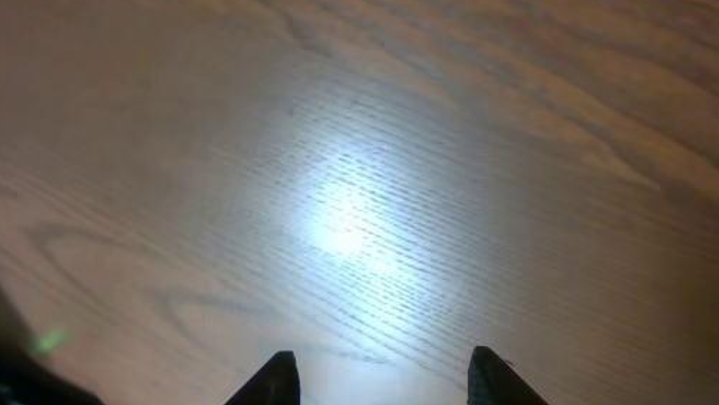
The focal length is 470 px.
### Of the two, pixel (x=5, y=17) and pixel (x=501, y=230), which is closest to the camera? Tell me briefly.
Pixel (x=501, y=230).

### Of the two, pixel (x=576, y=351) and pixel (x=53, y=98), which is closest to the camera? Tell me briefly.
Pixel (x=576, y=351).

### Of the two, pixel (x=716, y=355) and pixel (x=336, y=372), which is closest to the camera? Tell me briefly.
Pixel (x=716, y=355).

